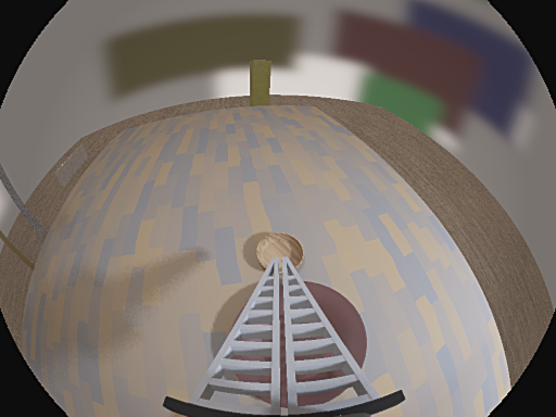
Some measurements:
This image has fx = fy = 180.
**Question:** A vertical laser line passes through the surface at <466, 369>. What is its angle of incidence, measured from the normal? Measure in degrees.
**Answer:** 0°

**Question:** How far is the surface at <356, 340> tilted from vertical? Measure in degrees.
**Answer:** 68°

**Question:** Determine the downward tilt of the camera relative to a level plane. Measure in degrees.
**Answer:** 46°

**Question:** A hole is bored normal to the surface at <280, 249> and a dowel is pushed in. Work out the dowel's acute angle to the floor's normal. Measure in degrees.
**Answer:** 0°

